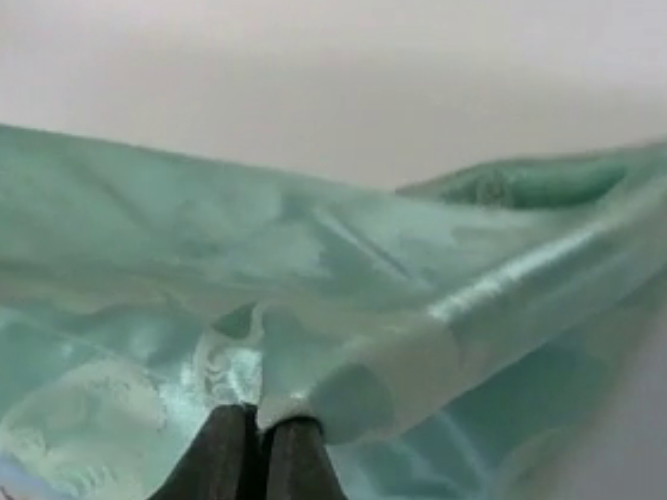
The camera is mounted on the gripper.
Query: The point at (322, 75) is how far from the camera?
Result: ~0.611 m
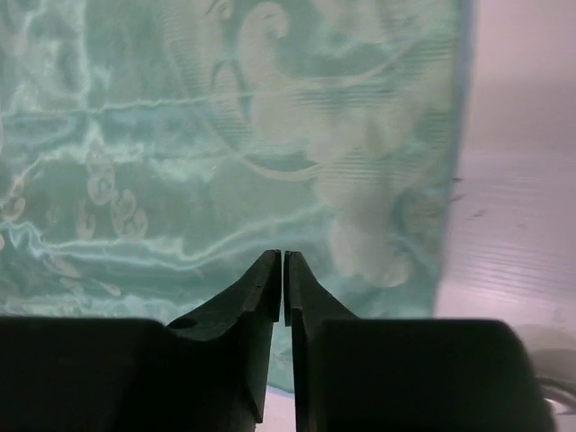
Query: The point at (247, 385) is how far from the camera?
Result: ~0.077 m
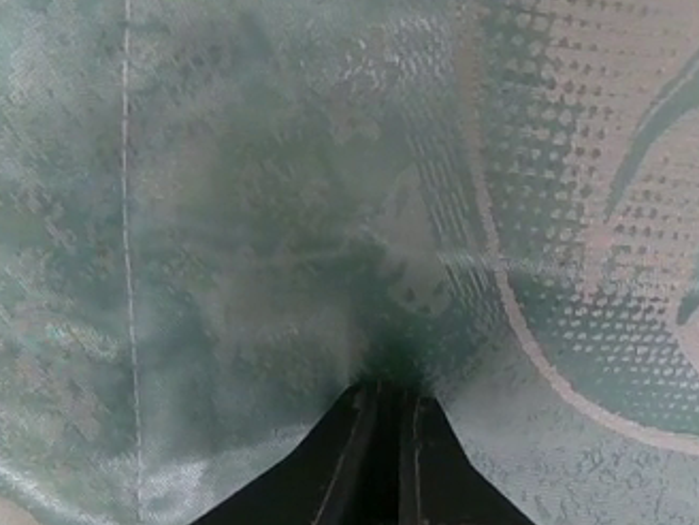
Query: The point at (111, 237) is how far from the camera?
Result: ~0.116 m
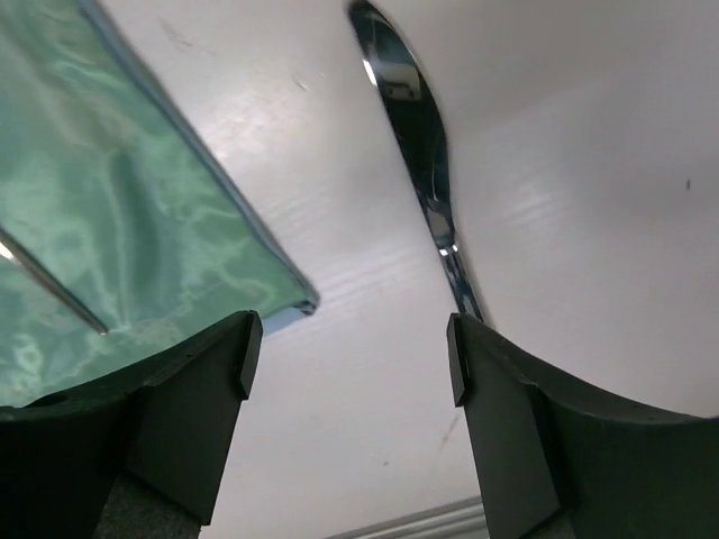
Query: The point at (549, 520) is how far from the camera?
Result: ~0.073 m
